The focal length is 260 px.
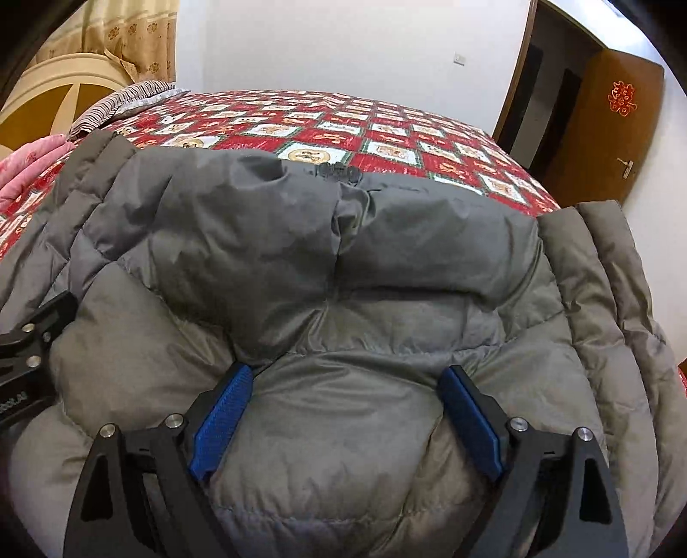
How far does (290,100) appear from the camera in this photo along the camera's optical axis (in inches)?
25.77

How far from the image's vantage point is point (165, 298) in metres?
0.101

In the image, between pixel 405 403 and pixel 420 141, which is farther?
pixel 420 141

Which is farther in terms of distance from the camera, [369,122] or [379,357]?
[369,122]

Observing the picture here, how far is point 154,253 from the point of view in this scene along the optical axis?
3.90 inches

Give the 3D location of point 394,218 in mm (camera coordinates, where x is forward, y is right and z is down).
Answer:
(105, 20, -32)

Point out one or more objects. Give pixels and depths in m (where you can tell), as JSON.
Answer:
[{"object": "quilted sleeve", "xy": [598, 268]}, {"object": "brown door", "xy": [601, 128]}, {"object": "striped pillow", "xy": [125, 100]}, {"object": "big grey puffer jacket", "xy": [343, 266], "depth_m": 0.107}]

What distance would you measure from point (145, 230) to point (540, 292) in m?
0.213

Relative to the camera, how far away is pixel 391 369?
101 millimetres

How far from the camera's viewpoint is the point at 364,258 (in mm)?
106

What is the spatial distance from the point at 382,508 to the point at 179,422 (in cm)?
7.0

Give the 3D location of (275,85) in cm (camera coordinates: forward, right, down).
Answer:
(151.3, -55.5, -163.7)

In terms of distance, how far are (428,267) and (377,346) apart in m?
0.040

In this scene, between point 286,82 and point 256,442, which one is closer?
point 256,442

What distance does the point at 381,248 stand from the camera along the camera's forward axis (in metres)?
0.106

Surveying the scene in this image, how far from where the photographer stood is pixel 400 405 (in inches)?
3.65

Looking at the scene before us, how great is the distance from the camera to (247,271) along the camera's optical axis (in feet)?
0.321

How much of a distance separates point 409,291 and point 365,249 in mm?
28
